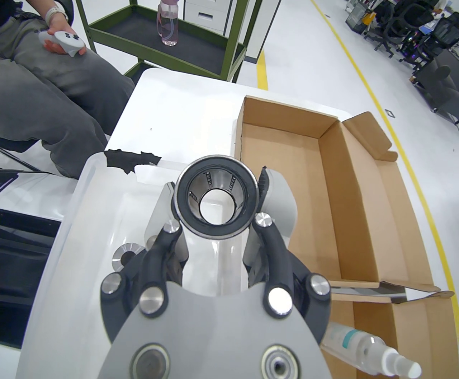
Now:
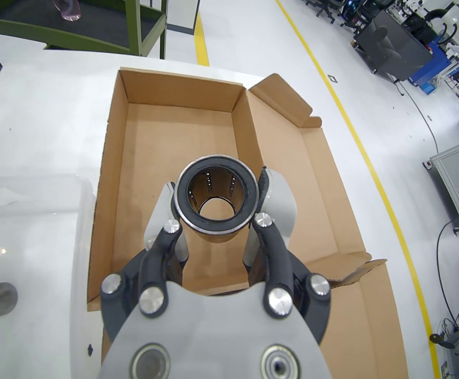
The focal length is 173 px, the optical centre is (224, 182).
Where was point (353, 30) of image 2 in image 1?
[413, 66]
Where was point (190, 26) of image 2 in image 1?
[255, 56]
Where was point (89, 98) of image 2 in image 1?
[209, 114]
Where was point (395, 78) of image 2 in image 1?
[456, 119]
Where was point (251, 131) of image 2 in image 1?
[344, 157]
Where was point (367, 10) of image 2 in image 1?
[428, 48]
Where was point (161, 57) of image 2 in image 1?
[234, 82]
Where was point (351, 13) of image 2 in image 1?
[410, 49]
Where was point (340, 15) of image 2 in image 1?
[399, 50]
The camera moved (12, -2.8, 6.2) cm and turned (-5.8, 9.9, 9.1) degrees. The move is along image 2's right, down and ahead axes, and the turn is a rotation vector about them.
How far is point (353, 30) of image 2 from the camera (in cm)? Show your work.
Match in image 1: (413, 66)
Lens distortion: too large to triangulate
Estimated depth ~ 296.2 cm
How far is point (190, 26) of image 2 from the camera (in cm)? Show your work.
Match in image 1: (255, 56)
Lens distortion: too large to triangulate
Estimated depth ~ 146.7 cm
